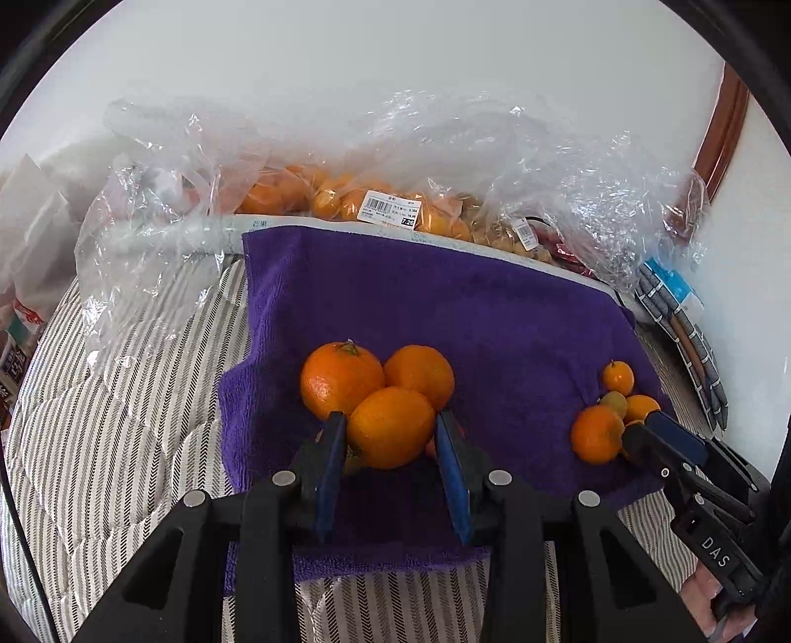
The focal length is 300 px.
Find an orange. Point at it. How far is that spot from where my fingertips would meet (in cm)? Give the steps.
Where the fingertips would meet: pixel (390, 422), depth ≈ 13.1 cm
Orange: pixel (341, 374), depth ≈ 13.5 cm
Forward = object depth - fingertip depth = 13.5 - 13.1 = 0.4 cm
Right of the fingertips ≈ -2.2 cm
Down from the fingertips ≈ -2.1 cm
Distance = √(forward² + right² + down²) = √(0.4² + (-2.2)² + (-2.1)²) = 3.1 cm
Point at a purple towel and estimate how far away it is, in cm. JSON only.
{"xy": [528, 340], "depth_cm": 22.9}
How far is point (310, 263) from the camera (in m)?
0.192
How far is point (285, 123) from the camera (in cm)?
26.1
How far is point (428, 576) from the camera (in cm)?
11.7
